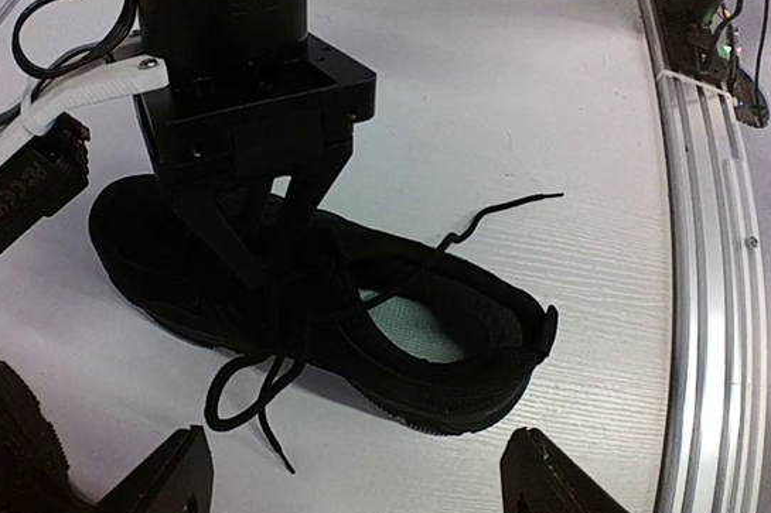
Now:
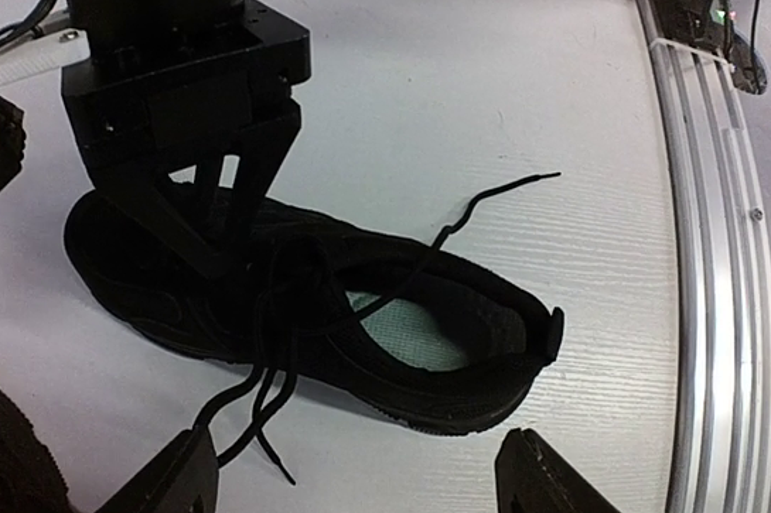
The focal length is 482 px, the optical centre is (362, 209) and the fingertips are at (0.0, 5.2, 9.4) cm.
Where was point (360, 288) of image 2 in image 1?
[368, 283]
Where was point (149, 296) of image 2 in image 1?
[168, 280]
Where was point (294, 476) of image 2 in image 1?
[294, 465]
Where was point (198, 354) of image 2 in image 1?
[210, 341]
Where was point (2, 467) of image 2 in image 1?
[8, 436]
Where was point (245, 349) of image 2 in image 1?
[257, 336]
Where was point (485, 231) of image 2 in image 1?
[489, 243]
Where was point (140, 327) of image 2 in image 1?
[155, 312]
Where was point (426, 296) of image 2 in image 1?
[430, 295]
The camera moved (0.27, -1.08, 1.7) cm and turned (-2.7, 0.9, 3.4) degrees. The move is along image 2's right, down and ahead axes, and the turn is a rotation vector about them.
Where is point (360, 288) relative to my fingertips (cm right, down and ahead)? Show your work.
Same point in image 1: (368, 283)
Lens distortion: small
With the camera's turn undone = (368, 283) rotated by (2.7, -0.9, -3.4) degrees = (364, 260)
Parallax in y = 260 − 288 = -28 px
Pixels from centre = 260 − 209 = 51 px
Depth = (focal length × move down − pixels from centre × move ahead) ÷ parallax = (482 × (-1.08) − 51 × 1.7) ÷ (-28) = (-520.56 − 86.7) ÷ (-28) = -607.26 ÷ (-28) = 21.7 cm
Right of the camera = (x − centre x) × depth ÷ focal length = (360 − 362) × 21.7 ÷ 482 = -0.1 cm
Down from the camera = (y − centre y) × depth ÷ focal length = (288 − 209) × 21.7 ÷ 482 = 3.6 cm
From the fingertips = (right, down, depth) − fingertips = (-0.1, 3.6, 21.7) − (0.0, 5.2, 9.4) = (-0.1, -1.6, 12.3) cm
If I closed now, would that point be between the fingertips? no
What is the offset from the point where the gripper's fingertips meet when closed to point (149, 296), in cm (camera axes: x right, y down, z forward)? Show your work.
Same point in image 1: (168, 280)
Lens distortion: large, but it has little effect on this depth
With the camera's turn undone = (168, 280) rotated by (2.7, -0.9, -3.4) degrees = (164, 269)
Parallax in y = 269 − 296 = -27 px
Pixels from centre = 269 − 209 = 60 px
Depth = (focal length × move down − pixels from centre × move ahead) ÷ parallax = (482 × (-1.08) − 60 × 1.7) ÷ (-27) = (-520.56 − 102) ÷ (-27) = -622.56 ÷ (-27) = 23.1 cm
Right of the camera ≈ -11.1 cm
Down from the camera ≈ 4.5 cm
From the fingertips = (right, down, depth) − fingertips = (-11.1, 4.5, 23.1) − (0.0, 5.2, 9.4) = (-11.1, -0.7, 13.7) cm
If I closed now, would that point be between the fingertips? no
